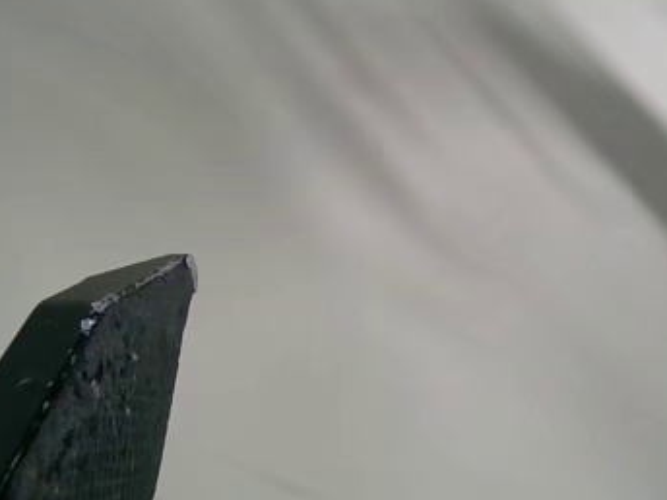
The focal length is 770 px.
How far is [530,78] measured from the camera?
1.157 feet

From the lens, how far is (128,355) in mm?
81

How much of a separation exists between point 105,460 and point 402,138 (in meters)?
0.225

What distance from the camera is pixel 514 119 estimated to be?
0.328 metres

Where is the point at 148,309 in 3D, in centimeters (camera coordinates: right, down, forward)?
(-2.0, 0.7, 8.7)

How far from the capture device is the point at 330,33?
30.2 cm

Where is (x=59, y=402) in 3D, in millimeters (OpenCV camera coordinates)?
(-23, 13, 65)

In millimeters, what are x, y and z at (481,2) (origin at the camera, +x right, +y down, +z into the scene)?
(74, -123, 373)

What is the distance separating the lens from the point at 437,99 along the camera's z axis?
310 mm

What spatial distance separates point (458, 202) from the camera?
0.279m

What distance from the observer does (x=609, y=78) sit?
1.266 ft

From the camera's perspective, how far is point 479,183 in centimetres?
29.2

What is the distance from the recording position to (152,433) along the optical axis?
88 mm
